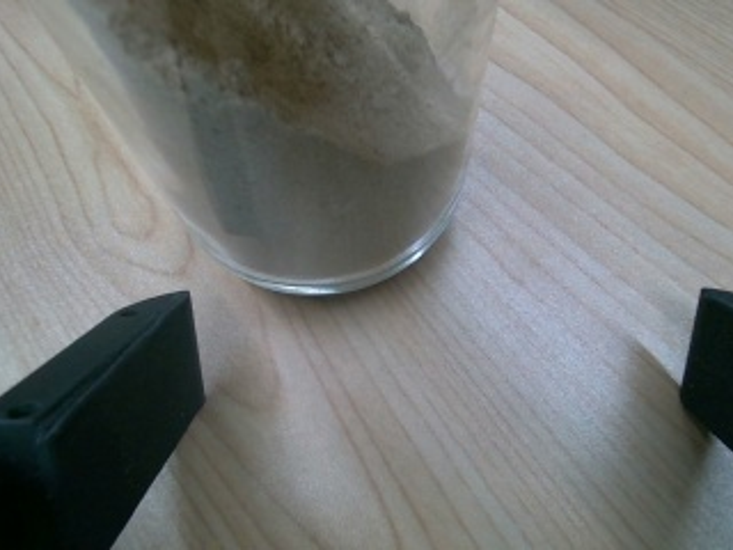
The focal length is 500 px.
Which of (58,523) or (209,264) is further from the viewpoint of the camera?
(209,264)

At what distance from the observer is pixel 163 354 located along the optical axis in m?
0.082

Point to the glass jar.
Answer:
(303, 138)

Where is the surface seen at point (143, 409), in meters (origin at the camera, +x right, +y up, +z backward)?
(-0.033, -0.020, -0.076)

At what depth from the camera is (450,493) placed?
11.7cm

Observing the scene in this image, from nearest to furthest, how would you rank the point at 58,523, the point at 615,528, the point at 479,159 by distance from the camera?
1. the point at 58,523
2. the point at 615,528
3. the point at 479,159

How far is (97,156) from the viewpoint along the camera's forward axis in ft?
0.555

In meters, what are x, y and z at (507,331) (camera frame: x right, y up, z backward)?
(0.039, -0.015, -0.134)

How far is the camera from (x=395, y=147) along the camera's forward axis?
0.308ft

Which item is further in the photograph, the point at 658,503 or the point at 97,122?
the point at 97,122

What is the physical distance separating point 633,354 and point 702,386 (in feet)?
0.136

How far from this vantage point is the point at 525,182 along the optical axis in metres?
0.157

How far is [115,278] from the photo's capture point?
14.8 centimetres

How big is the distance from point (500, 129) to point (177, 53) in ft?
0.405

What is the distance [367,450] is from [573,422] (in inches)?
2.05

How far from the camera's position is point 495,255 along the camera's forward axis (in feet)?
0.476

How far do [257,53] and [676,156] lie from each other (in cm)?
14.8

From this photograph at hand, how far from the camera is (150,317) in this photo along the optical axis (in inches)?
3.24
